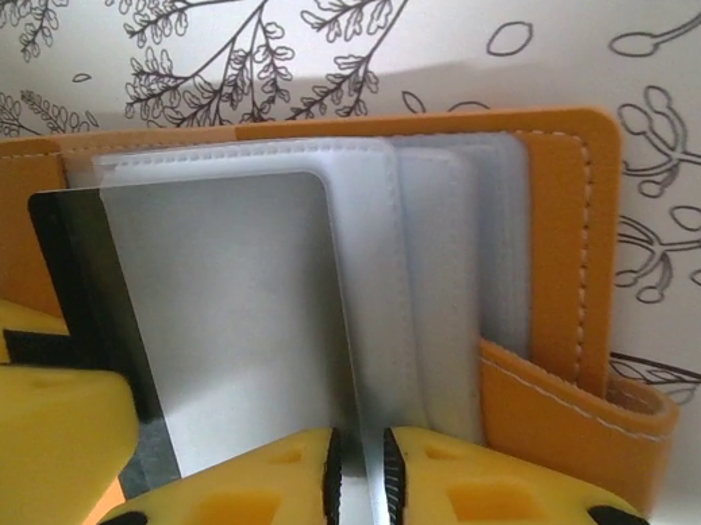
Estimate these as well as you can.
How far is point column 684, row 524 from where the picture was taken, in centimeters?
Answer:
8.5 cm.
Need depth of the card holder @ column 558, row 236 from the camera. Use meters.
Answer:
0.072 m.
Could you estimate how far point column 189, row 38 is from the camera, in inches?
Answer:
3.6 in.
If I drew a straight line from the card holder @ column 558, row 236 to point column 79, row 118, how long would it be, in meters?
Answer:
0.095 m.
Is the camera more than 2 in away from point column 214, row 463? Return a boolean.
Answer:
True
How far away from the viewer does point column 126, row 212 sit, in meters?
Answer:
0.088 m.
